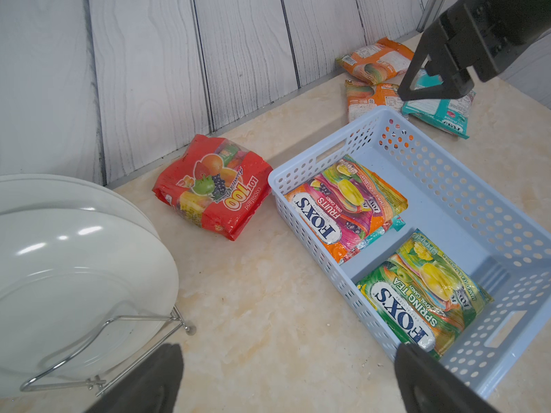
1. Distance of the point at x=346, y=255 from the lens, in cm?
32.8 cm
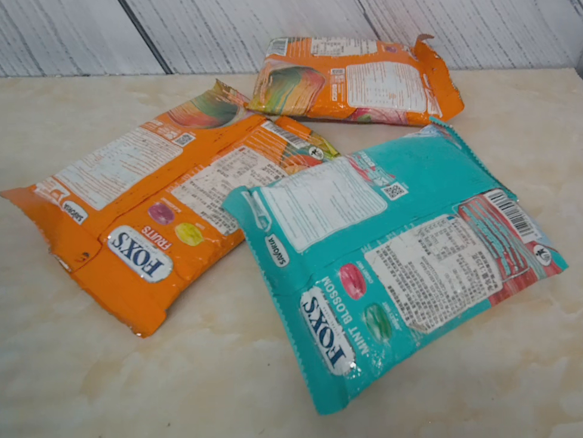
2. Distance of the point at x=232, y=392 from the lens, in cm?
19.0 cm
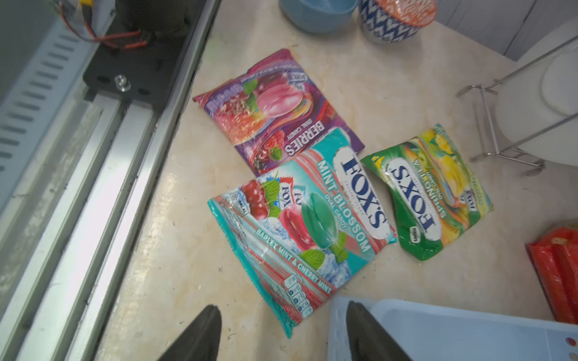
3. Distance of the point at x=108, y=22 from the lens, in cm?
19.9 cm
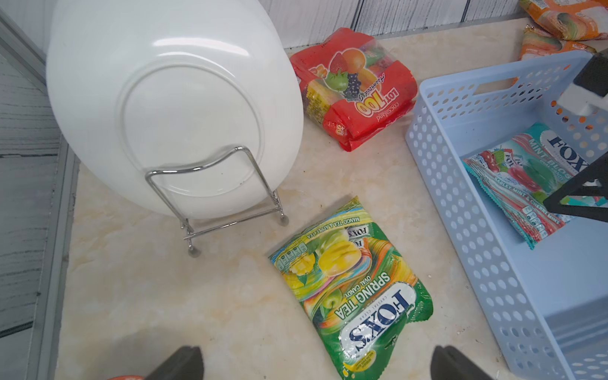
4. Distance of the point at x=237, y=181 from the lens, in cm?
24.8 cm
